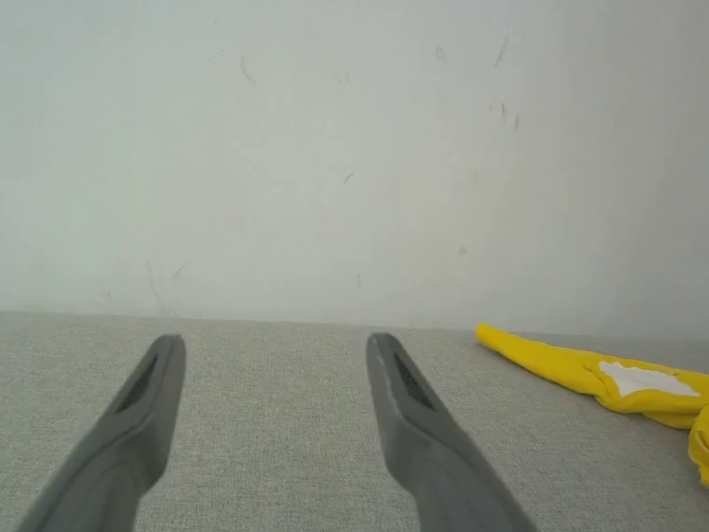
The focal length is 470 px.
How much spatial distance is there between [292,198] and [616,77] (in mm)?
380

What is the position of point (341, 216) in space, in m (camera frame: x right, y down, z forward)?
(-0.018, -0.060, 0.574)

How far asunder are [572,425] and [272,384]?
215 mm

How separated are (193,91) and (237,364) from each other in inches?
12.13

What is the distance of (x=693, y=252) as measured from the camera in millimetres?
657

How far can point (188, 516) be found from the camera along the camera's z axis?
228mm

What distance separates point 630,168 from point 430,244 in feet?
0.81

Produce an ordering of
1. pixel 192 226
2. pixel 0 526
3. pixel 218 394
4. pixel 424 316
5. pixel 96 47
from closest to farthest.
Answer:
pixel 0 526 → pixel 218 394 → pixel 96 47 → pixel 192 226 → pixel 424 316

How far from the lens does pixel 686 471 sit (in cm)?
31.7

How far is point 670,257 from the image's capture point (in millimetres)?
656

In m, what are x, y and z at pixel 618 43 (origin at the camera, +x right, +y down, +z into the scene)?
(0.279, -0.238, 0.535)

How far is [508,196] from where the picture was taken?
23.24 inches

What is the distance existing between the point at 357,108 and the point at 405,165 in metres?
0.09

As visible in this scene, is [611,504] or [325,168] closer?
[611,504]

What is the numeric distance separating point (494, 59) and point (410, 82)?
0.09 meters

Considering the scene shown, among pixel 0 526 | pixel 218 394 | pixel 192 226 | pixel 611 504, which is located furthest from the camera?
pixel 192 226

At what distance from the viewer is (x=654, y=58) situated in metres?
0.55

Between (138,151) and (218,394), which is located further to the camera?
(138,151)

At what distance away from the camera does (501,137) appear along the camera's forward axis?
560 mm

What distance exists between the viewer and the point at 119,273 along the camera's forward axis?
565mm

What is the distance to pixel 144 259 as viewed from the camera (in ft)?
1.85

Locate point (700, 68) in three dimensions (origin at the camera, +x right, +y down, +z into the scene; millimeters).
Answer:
(379, -218, 558)
